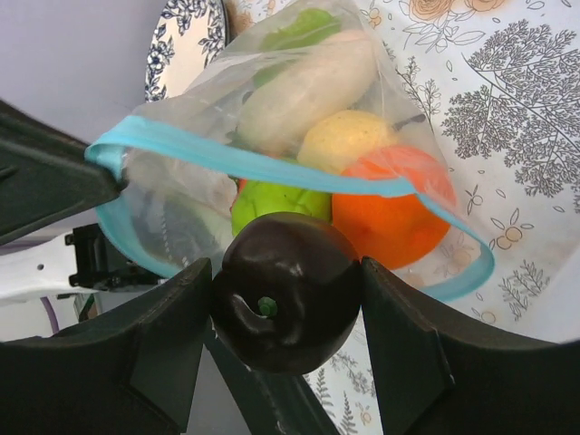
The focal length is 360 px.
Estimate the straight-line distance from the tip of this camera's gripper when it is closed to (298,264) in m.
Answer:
0.028

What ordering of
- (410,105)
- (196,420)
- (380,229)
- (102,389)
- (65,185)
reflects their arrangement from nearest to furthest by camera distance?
1. (102,389)
2. (65,185)
3. (380,229)
4. (410,105)
5. (196,420)

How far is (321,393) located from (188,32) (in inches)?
19.29

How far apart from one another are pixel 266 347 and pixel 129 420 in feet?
0.182

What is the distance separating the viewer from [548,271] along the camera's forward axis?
215mm

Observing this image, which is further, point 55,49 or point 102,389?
point 55,49

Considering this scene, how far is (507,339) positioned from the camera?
69mm

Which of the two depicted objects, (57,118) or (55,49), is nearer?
(55,49)

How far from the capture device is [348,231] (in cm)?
19.5

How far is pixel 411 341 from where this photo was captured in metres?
0.087

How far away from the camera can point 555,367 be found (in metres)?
0.044

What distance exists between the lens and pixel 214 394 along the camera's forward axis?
0.465 metres

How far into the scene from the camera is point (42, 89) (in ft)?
1.734

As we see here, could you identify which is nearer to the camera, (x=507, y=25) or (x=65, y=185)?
(x=65, y=185)

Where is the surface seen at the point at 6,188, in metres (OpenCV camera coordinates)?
(-0.107, -0.013, 0.132)

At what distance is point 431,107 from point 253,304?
8.51 inches

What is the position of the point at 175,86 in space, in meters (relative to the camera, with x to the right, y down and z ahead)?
(-0.169, -0.199, 0.522)

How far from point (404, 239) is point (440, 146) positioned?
0.108 meters

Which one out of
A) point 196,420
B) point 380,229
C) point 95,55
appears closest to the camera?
point 380,229

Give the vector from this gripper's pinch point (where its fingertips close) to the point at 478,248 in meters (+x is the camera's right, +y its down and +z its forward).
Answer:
(0.130, 0.000, 0.093)

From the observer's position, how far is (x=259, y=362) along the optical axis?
0.127m

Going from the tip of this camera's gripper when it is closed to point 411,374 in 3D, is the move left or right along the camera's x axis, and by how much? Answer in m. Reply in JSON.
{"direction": "right", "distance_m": 0.031}

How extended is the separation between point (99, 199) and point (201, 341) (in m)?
0.066

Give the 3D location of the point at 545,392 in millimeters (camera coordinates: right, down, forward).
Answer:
(33, 22, 46)

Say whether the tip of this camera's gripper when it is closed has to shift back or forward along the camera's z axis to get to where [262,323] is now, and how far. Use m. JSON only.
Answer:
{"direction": "back", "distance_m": 0.025}

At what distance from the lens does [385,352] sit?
4.34 inches

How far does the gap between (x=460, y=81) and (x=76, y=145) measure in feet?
0.799
